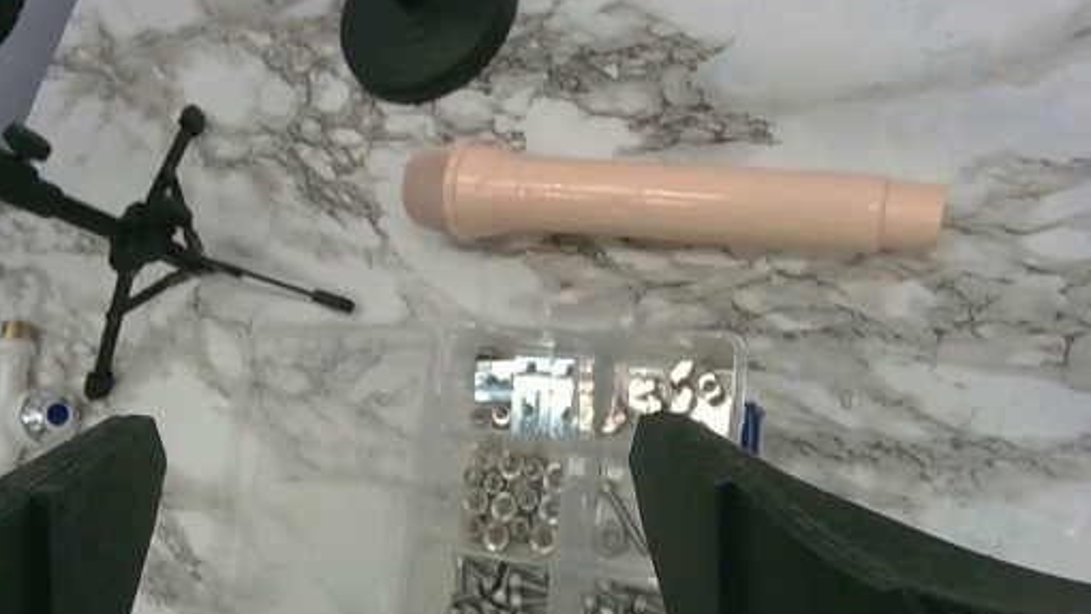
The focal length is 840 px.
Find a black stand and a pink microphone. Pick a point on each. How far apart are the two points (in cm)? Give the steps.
Black stand: pixel (431, 9), depth ≈ 46.2 cm
Pink microphone: pixel (469, 191), depth ≈ 39.0 cm
Difference across the image ≈ 11.3 cm
Depth difference = 46.2 - 39.0 = 7.2 cm
Straight-line distance = √(difference across the image² + depth difference²) = √(11.3² + 7.2²) = 13.4 cm
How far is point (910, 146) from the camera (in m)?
0.346
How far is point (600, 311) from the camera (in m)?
0.393
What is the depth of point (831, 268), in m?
0.350
